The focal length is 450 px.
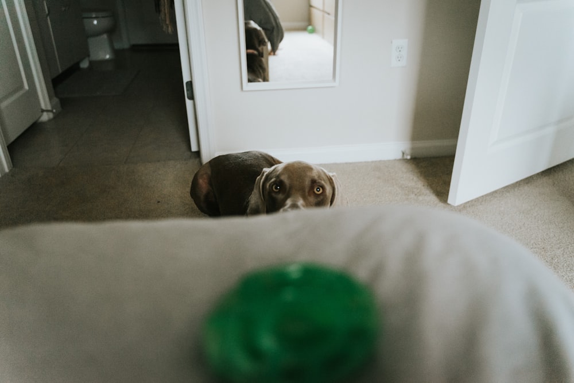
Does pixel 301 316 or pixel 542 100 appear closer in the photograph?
pixel 301 316

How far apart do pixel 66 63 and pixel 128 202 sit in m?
2.58

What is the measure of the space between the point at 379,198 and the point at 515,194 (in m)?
0.64

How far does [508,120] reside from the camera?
189 cm

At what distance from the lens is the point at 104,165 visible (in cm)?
245

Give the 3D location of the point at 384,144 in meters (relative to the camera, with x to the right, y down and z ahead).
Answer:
(0.54, -0.26, 2.45)

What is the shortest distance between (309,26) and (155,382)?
213 cm

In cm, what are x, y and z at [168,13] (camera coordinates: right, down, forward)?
(-64, -96, 241)

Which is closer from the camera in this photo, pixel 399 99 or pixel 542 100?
pixel 542 100

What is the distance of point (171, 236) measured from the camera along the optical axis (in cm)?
45

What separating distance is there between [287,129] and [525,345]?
203 cm

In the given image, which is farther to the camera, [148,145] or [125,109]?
[125,109]

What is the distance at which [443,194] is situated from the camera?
2090 millimetres

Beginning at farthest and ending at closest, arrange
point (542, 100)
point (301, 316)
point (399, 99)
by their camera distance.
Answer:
point (399, 99)
point (542, 100)
point (301, 316)

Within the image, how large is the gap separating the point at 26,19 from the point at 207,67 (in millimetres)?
1472

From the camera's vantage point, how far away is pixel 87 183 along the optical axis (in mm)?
2250

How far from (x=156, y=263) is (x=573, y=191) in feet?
7.24

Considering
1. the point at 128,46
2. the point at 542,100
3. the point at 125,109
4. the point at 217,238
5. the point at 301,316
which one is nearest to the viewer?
the point at 301,316

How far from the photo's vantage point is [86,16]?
468 centimetres

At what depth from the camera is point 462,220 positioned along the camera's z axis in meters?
0.49

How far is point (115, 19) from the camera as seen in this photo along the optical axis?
516cm

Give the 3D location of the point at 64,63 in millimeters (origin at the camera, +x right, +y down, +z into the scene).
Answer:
(-1970, -1134, 3945)

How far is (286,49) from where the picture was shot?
2336 mm
